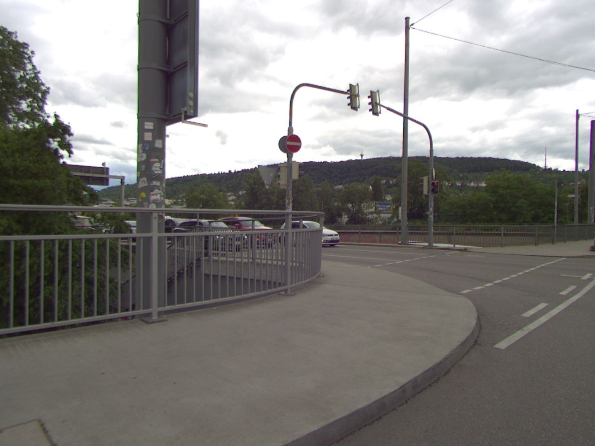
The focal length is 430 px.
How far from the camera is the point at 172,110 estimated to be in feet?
18.2

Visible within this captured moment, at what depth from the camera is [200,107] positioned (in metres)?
5.25

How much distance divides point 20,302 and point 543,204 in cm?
6389

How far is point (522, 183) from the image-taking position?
6232cm

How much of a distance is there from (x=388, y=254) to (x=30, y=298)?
12602mm

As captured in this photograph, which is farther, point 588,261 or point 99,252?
point 588,261

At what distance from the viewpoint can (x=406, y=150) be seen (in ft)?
74.1

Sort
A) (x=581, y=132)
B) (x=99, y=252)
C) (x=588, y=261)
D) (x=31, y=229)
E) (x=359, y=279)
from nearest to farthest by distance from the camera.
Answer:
1. (x=99, y=252)
2. (x=359, y=279)
3. (x=31, y=229)
4. (x=588, y=261)
5. (x=581, y=132)

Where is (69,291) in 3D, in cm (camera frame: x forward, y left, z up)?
(1240, 660, -190)

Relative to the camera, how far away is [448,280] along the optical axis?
10498 mm

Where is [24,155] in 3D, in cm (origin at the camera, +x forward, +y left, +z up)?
(1434, 924, 220)

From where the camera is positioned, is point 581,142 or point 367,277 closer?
point 367,277

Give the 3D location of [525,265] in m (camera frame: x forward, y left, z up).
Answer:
(13.48, -7.07, -1.28)

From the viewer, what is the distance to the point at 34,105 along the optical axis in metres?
34.0

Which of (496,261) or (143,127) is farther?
(496,261)

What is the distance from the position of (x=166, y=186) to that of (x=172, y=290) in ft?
40.2

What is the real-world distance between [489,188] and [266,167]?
57837 millimetres

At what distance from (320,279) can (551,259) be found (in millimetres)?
11322

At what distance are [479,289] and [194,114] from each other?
697 centimetres

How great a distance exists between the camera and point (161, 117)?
5364mm

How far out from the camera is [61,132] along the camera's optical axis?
13.2 metres

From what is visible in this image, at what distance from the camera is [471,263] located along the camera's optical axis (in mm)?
14187

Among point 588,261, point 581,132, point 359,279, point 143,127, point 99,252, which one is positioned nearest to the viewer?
point 99,252
